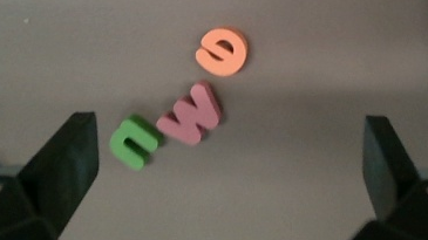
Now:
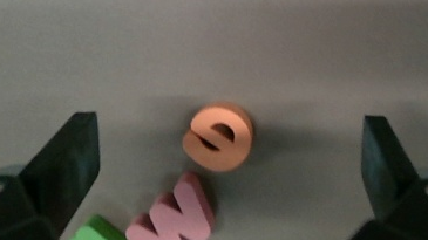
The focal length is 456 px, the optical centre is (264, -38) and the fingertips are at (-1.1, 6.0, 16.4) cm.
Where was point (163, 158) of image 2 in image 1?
[181, 70]
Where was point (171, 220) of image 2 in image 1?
[189, 113]
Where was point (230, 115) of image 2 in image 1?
[229, 34]
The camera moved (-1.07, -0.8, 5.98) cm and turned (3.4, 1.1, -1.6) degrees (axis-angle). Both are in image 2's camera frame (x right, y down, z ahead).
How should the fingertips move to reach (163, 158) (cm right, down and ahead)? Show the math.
Match in image 1: (181, 70)
Lens distortion: small
Without the rotation = (181, 70) rotated by (-3.4, -1.1, 1.6) degrees = (167, 97)
Disparity in y = 97 − 158 = -61 px
Pixels from centre = 97 − (-38) = 135 px
Depth = (focal length × move down − pixels from centre × move ahead) / disparity = (456 × (-0.8) − 135 × 5.98) / (-61) = (-364.8 − 807.3) / (-61) = -1172.1 / (-61) = 19.2 cm
Right of the camera ≈ -4.3 cm
Down from the camera ≈ 8.4 cm
Offset = (right, down, depth) − fingertips = (-4.3, 8.4, 19.2) − (-1.1, 6.0, 16.4) = (-3.2, 2.4, 2.8) cm
Would the fingertips close on that exact spot? no
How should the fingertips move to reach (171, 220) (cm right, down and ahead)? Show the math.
Match in image 1: (189, 113)
Lens distortion: small
Without the rotation = (189, 113) rotated by (-3.4, -1.1, 1.6) degrees = (174, 142)
Disparity in y = 142 − 220 = -78 px
Pixels from centre = 142 − (-38) = 180 px
Depth = (focal length × move down − pixels from centre × move ahead) / disparity = (456 × (-0.8) − 180 × 5.98) / (-78) = (-364.8 − 1076.4) / (-78) = -1441.2 / (-78) = 18.5 cm
Right of the camera = (x − centre x) × depth / focal length = (171 − 264) × 18.5 / 456 = -3.8 cm
Down from the camera = (y − centre y) × depth / focal length = (220 − (-38)) × 18.5 / 456 = 10.5 cm
Offset = (right, down, depth) − fingertips = (-3.8, 10.5, 18.5) − (-1.1, 6.0, 16.4) = (-2.7, 4.5, 2.1) cm
Would the fingertips close on that exact spot? no
